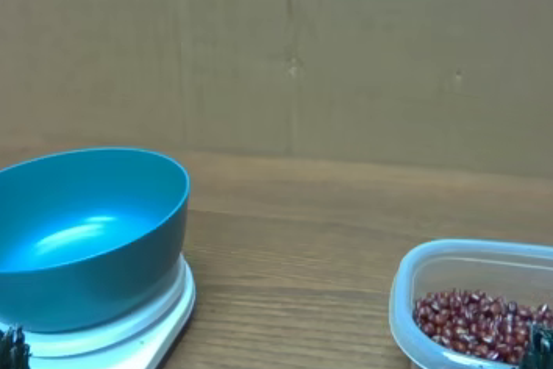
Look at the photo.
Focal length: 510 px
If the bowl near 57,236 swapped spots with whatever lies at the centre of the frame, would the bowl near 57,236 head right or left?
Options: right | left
right
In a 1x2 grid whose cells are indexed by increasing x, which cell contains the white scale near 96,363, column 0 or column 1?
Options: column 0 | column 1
column 0
